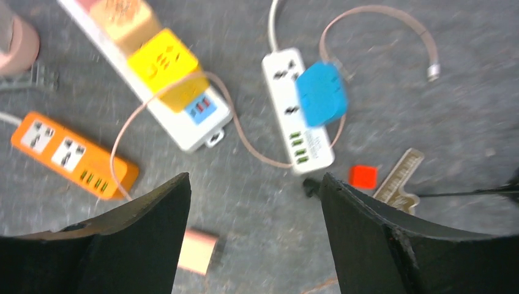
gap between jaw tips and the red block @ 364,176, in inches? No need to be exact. approx 8 inches
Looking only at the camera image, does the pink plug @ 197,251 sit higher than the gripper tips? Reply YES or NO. NO.
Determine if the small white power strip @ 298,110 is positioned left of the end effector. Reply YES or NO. NO
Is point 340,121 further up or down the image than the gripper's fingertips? Point 340,121 is further up in the image.
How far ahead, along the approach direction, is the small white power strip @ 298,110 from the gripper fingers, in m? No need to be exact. The small white power strip @ 298,110 is 0.16 meters ahead.
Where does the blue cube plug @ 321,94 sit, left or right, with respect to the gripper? Should be right.
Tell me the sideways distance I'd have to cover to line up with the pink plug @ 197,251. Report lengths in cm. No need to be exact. 7 centimeters to the left to line up with the pink plug @ 197,251.
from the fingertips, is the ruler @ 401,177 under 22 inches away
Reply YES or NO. YES
